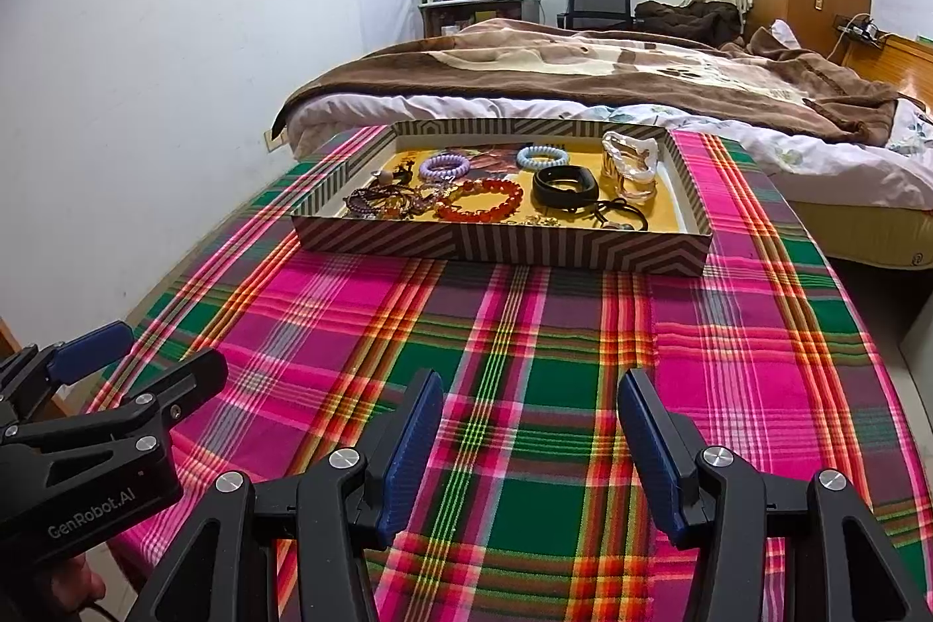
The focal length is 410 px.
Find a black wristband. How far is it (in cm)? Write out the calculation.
Position in the image: (554, 197)
Endpoints: (532, 187), (598, 187)
Apparent size = 598 - 532 = 66 px
Physical size ≈ 5.6 cm
Distance from the camera = focal length · physical size / apparent size = 410 · 5.6 / 66 = 34.8 cm
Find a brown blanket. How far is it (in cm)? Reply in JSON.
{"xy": [774, 86], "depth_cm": 115.8}
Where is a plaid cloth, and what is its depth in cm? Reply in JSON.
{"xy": [531, 571], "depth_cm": 13.3}
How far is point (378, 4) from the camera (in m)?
1.852
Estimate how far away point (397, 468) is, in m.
0.074
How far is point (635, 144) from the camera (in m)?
0.374
